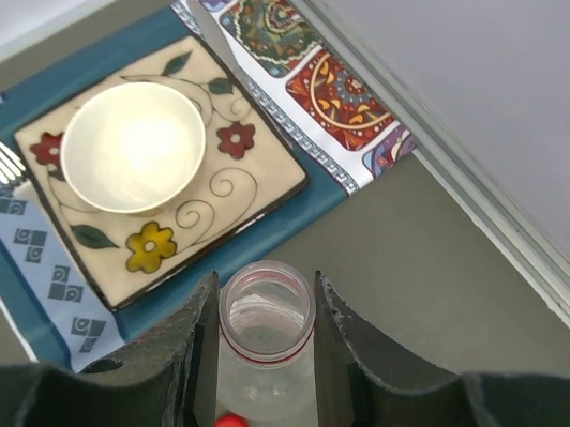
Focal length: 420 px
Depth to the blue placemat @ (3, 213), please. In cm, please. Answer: 39.4 centimeters
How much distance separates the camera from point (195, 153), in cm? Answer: 33.6 centimeters
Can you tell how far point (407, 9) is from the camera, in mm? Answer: 399 millimeters
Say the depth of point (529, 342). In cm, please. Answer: 35.5 centimeters
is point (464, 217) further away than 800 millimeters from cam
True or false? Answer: False
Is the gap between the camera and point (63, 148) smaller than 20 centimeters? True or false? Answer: False
